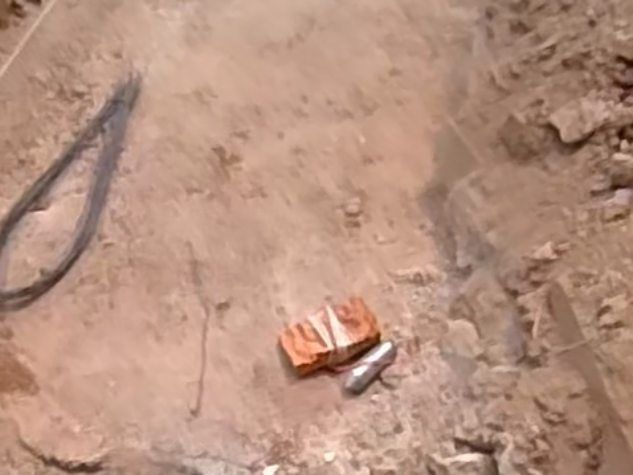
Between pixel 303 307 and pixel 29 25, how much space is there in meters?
0.647

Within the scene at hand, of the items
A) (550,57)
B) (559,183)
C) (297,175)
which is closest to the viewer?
(559,183)

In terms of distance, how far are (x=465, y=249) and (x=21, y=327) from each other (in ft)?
1.675

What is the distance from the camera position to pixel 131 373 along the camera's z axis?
1042 millimetres

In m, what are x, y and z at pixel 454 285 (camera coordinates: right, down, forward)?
(0.159, 0.055, 1.098)

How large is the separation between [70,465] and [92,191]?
1.260ft

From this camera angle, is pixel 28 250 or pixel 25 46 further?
pixel 25 46

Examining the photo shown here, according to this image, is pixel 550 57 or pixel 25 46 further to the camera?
pixel 25 46

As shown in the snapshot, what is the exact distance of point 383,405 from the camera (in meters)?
1.030

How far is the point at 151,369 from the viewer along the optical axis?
104.6 centimetres

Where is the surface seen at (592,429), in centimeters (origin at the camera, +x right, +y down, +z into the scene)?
(25.1, 17.4, 86.5)

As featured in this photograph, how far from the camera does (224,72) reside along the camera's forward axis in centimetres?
142.4

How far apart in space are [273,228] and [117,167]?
0.234 m

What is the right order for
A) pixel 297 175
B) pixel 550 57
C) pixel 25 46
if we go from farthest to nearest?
pixel 25 46, pixel 297 175, pixel 550 57

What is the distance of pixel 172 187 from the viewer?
4.032 ft

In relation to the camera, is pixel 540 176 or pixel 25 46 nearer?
pixel 540 176

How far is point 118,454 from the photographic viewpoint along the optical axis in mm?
985

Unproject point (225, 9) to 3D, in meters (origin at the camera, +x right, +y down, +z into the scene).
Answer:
(-0.148, -0.371, 1.557)

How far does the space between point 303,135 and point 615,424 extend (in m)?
0.643

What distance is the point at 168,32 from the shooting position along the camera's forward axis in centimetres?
149.6

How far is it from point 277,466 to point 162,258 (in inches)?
12.10

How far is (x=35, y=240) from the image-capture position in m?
1.164

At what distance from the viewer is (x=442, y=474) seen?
0.964m
